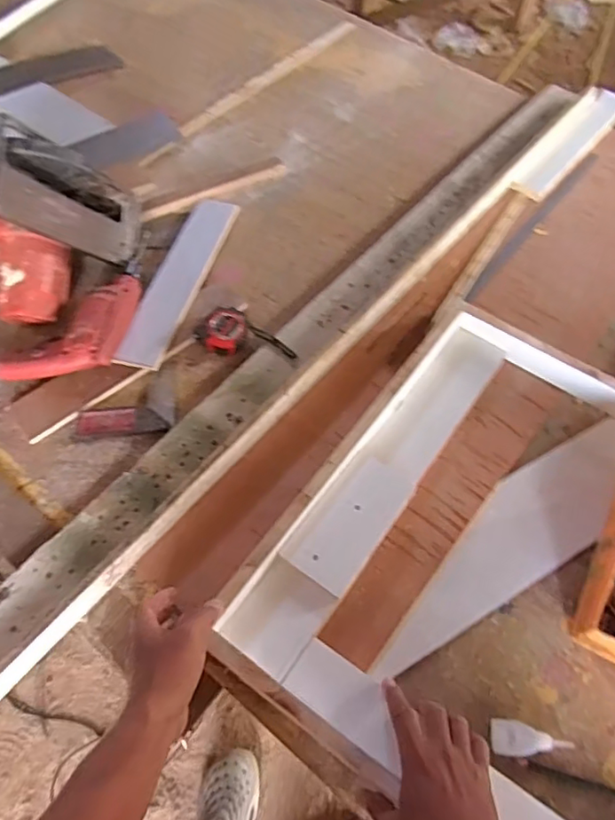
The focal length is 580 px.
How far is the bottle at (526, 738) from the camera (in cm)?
60.9
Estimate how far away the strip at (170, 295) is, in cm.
91.3
